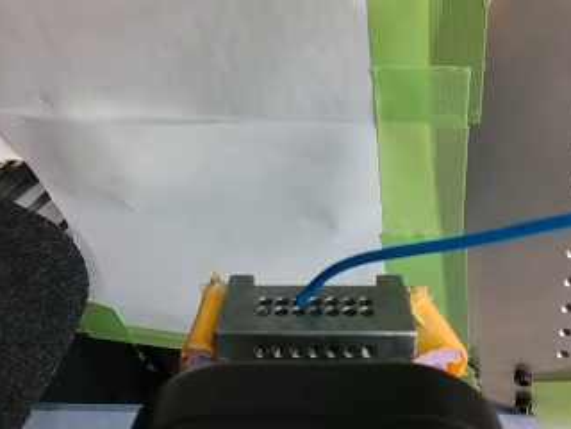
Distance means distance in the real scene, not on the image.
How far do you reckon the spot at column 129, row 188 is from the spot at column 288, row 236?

~114 millimeters.

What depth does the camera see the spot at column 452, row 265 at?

~281 millimeters.

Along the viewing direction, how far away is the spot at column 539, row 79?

~202 millimeters.

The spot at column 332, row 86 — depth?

~236 millimeters.

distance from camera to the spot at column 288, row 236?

~314 millimeters.

